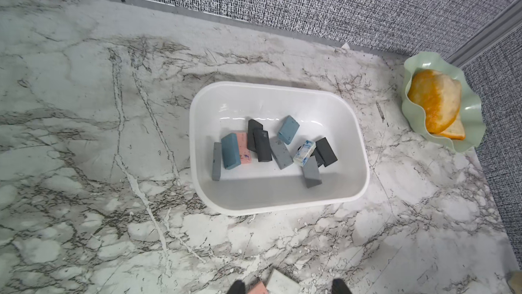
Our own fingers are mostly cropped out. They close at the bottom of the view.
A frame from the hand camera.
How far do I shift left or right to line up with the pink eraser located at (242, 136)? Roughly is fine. left: 6 centimetres
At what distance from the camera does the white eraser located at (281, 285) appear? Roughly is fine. 27 centimetres
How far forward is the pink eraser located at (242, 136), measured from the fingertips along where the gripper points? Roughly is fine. 23 centimetres
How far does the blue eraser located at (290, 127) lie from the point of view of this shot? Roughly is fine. 34 centimetres
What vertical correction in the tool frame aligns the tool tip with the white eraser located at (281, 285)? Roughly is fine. down: 16 centimetres
